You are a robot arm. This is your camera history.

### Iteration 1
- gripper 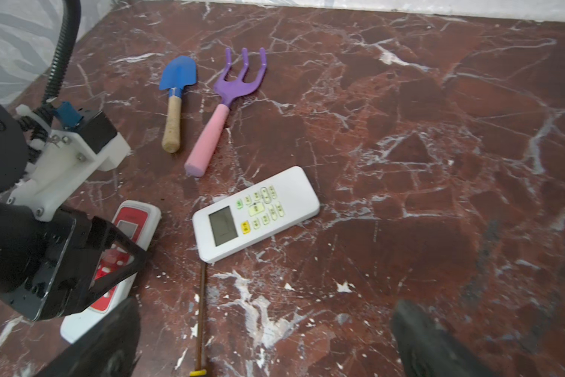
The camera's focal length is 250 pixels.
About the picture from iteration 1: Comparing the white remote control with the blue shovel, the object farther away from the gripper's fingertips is the blue shovel.

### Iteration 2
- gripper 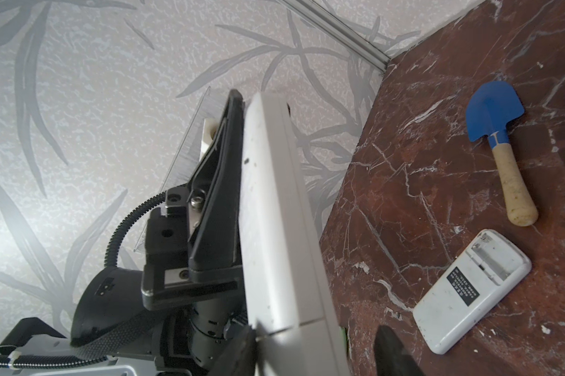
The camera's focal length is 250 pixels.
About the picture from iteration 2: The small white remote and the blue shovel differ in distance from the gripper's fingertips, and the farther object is the blue shovel.
